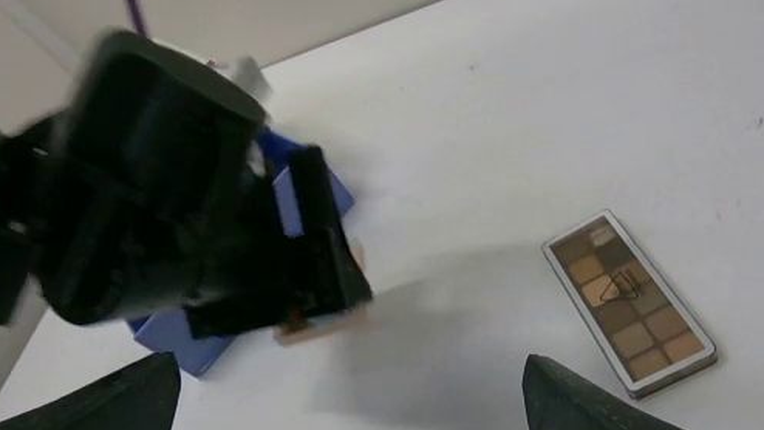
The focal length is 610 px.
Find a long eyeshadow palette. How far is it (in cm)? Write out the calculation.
Pixel: (654, 344)
Endpoints: (588, 327), (665, 281)
Size in pixels = √((665 - 588)² + (327 - 281)²) = 90 px
True size ≈ 5.2 cm
Distance from the camera = focal length · true size / size in pixels = 610 · 5.2 / 90 = 35.2 cm
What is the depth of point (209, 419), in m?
0.517
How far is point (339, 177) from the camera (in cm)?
61.7
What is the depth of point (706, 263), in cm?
36.2
